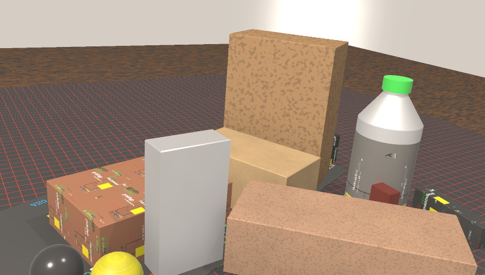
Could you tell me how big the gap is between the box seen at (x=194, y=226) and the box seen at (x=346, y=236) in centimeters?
0.6 cm
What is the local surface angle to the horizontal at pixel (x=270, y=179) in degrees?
90 degrees
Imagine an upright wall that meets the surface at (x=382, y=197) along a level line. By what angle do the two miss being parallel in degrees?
0 degrees
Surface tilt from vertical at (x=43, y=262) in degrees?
51 degrees
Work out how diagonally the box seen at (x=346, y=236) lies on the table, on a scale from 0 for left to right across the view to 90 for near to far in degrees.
14 degrees
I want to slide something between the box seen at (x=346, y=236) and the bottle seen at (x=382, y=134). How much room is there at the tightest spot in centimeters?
6.5 cm
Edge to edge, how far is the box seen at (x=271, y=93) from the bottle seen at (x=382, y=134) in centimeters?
3.6 cm
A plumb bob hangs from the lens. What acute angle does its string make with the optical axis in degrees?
70 degrees
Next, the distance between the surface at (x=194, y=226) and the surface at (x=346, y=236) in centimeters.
12.5 cm
